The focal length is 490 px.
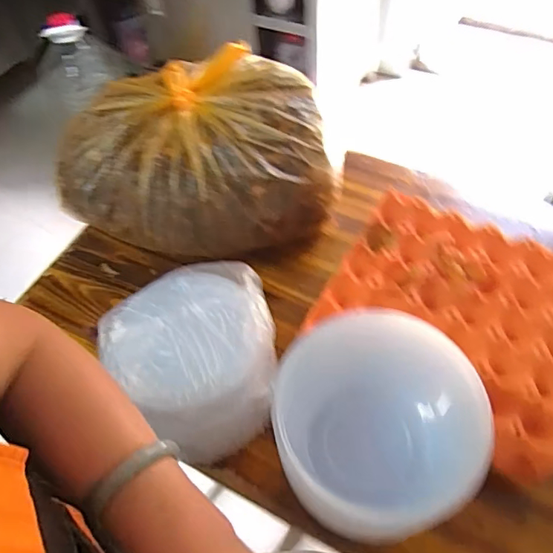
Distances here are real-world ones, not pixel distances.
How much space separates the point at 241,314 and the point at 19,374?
0.827 ft

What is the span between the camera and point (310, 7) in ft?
4.659

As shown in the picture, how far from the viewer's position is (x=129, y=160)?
0.671 meters

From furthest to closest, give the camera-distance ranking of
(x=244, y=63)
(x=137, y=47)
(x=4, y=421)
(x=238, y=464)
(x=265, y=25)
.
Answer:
(x=137, y=47) → (x=265, y=25) → (x=244, y=63) → (x=238, y=464) → (x=4, y=421)

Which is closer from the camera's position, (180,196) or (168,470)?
(168,470)

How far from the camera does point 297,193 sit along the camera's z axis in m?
0.652

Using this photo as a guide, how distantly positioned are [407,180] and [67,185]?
527 mm

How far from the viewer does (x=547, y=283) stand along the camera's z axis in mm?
597

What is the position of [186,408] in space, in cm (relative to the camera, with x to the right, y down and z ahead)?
(-8.6, 12.7, 46.7)

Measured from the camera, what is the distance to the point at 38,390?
32.2 cm

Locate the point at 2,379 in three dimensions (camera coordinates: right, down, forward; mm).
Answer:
(-175, 66, 310)

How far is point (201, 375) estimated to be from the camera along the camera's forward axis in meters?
0.495

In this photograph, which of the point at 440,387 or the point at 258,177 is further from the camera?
the point at 258,177

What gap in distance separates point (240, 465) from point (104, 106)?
0.523 meters

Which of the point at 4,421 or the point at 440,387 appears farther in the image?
the point at 440,387

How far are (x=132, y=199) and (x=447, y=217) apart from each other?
0.425 meters

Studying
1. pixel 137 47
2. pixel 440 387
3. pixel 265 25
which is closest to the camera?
pixel 440 387

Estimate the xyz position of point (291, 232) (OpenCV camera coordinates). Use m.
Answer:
(0.021, -0.062, 0.685)

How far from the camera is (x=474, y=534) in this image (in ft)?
1.675

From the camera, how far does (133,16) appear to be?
1.814 meters

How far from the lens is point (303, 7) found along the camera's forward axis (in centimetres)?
144.1

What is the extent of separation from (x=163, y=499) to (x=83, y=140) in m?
0.568

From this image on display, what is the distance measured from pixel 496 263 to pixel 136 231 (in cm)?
48.0
